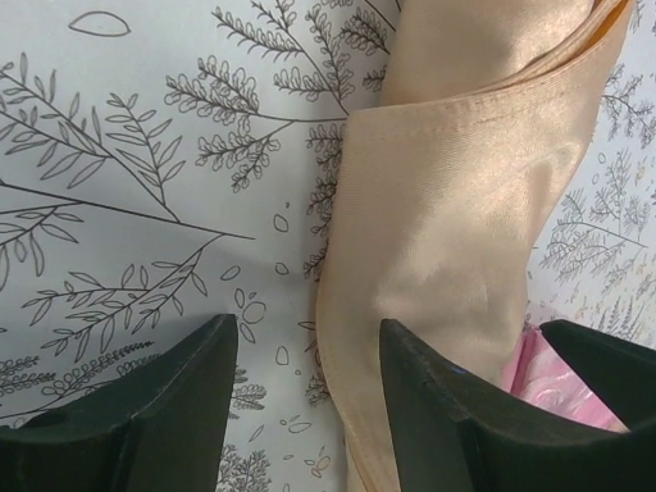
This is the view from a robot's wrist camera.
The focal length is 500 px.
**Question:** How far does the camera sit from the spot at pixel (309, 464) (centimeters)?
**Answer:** 20.6 cm.

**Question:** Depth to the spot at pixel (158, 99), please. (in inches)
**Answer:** 4.5 in.

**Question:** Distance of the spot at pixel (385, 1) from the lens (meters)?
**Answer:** 0.144 m.

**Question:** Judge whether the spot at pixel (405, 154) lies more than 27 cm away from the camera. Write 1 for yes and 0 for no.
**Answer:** 0

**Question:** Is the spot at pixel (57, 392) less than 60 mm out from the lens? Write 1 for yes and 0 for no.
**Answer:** 0

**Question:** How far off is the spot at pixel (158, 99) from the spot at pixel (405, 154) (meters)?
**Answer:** 0.061 m.

